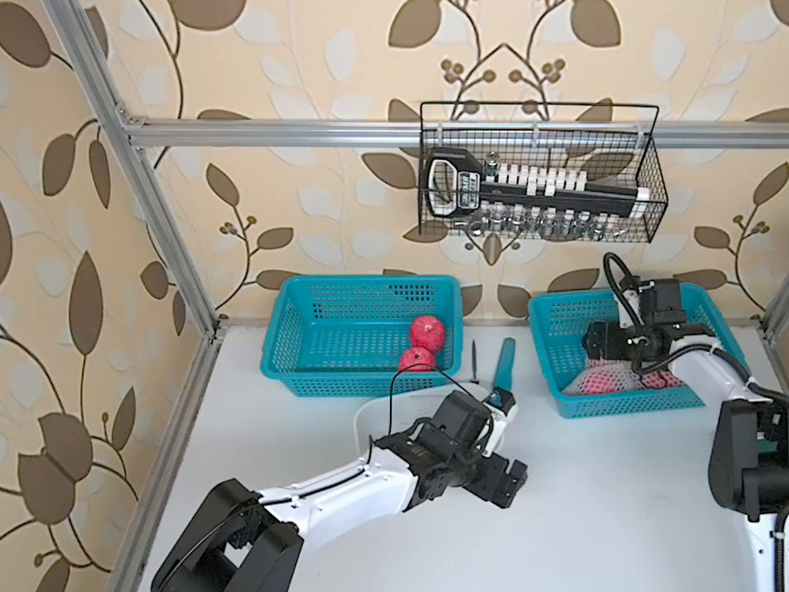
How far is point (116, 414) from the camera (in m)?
0.958
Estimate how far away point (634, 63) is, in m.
0.870
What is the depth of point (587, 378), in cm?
104.4
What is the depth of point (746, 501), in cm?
66.1
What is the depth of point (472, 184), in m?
0.851
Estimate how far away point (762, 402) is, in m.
0.683
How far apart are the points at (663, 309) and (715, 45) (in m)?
0.381
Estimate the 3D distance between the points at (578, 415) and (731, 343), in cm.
30.5
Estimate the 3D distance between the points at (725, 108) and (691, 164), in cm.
9.8
